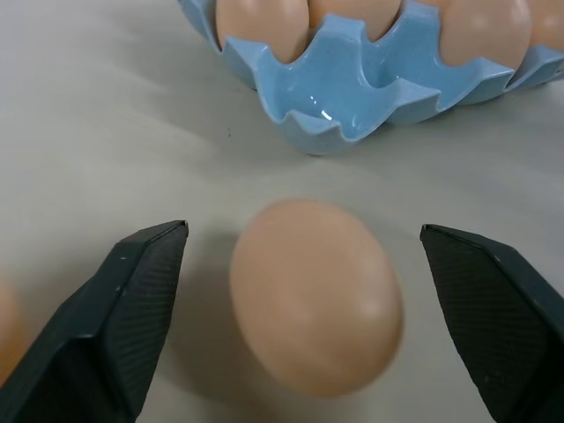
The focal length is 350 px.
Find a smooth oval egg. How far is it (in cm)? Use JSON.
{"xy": [316, 296], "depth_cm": 7.0}
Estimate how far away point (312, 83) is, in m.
0.145
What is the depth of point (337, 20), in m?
0.144
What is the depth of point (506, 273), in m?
0.067
